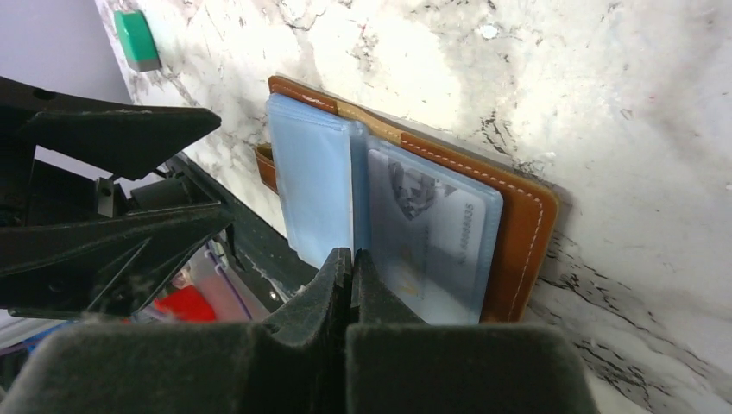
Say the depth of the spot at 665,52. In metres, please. Maybe 0.074 metres.
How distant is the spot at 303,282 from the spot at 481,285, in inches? It comes to 7.3 inches.
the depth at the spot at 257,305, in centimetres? 42.3 centimetres from the camera.
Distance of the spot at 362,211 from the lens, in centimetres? The spot at 362,211 sits about 16.2 centimetres away.
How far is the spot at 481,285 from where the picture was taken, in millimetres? It's about 127 millimetres away.
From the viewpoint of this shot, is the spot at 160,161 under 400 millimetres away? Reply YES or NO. YES.
